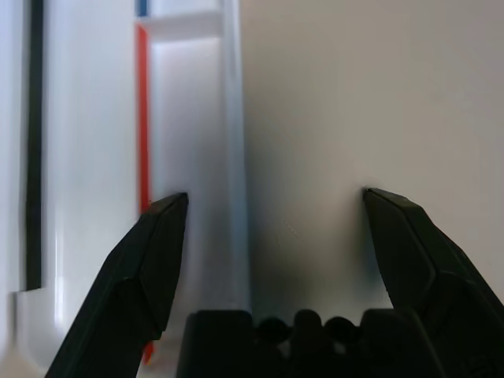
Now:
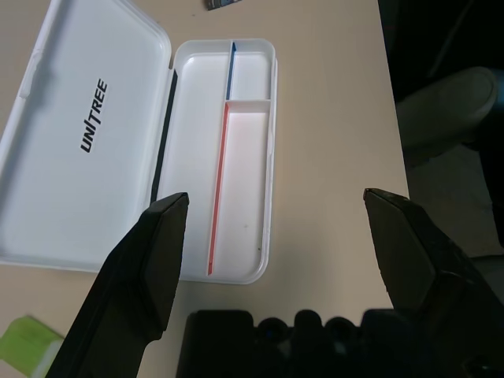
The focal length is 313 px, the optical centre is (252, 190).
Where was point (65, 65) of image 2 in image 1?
out of view
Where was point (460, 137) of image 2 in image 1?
out of view
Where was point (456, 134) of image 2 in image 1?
out of view
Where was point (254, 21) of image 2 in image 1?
out of view
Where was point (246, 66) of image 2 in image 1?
out of view
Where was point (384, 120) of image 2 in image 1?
out of view
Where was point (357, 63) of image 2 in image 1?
out of view
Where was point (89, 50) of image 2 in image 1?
out of view
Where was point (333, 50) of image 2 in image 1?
out of view
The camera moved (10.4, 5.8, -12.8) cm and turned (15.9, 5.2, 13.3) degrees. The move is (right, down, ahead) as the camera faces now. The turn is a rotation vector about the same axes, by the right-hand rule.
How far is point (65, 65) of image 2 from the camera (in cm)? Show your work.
Match in image 1: out of view, so can't triangulate
Estimated depth ≈ 18.7 cm
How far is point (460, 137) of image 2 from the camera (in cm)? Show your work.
Match in image 1: out of view, so can't triangulate
Estimated depth ≈ 38.7 cm
